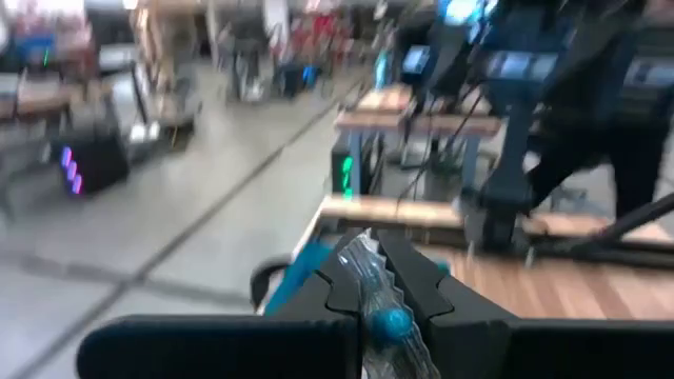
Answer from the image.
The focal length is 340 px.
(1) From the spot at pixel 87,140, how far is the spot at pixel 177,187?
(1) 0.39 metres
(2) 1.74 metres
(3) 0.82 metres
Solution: 3
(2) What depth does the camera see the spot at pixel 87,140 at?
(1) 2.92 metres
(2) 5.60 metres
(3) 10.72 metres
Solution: 1
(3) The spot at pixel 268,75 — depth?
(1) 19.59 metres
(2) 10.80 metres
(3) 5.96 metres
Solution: 3
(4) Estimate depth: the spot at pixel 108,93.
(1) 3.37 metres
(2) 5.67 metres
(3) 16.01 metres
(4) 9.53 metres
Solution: 1
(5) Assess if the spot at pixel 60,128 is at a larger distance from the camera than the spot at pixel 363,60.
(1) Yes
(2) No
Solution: 2
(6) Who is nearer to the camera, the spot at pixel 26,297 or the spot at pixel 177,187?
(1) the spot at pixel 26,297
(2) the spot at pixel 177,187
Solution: 1
